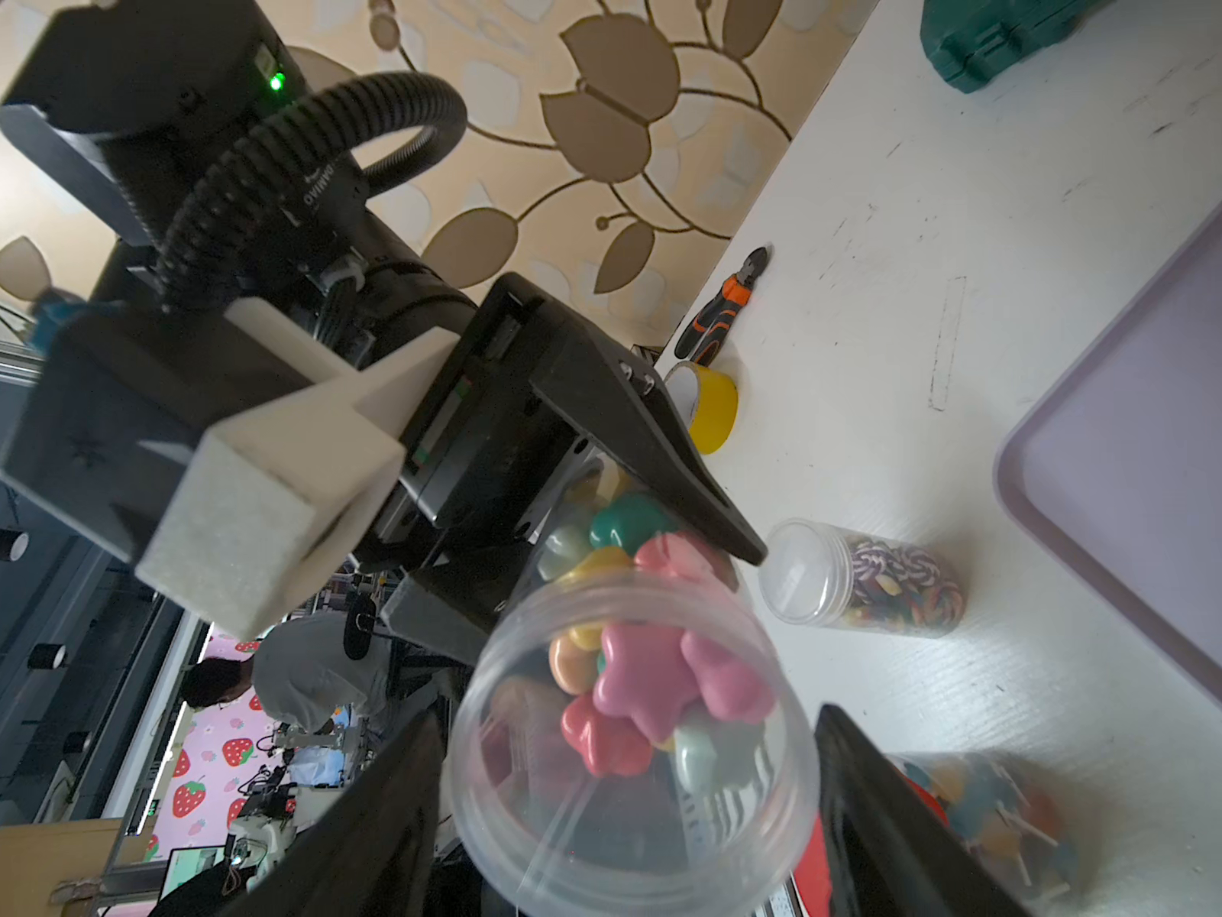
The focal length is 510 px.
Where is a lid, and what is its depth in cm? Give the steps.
Position in the image: (806, 581)
Endpoints: (794, 623), (818, 525)
Size in the image = √((818 - 794)² + (623 - 525)²) = 101 px
True size ≈ 5.1 cm
Depth = focal length · true size / size in the image = 510 · 5.1 / 101 = 25.8 cm
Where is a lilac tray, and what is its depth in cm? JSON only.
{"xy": [1168, 463], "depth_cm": 24.2}
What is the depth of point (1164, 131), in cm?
26.9
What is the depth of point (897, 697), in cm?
33.4
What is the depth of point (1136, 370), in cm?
26.0
